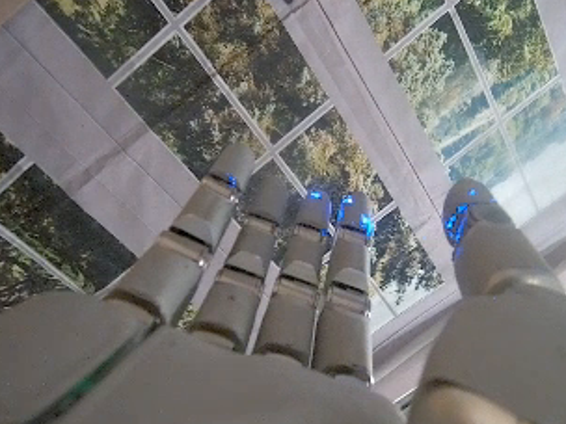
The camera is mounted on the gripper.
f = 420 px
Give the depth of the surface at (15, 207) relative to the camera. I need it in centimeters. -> 67.0 centimeters
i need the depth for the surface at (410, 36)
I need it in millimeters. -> 620 millimeters
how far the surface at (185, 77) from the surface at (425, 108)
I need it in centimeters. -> 36.0 centimeters
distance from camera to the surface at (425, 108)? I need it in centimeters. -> 65.7 centimeters
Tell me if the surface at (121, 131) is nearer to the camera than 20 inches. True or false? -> false
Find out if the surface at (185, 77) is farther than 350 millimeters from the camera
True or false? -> true
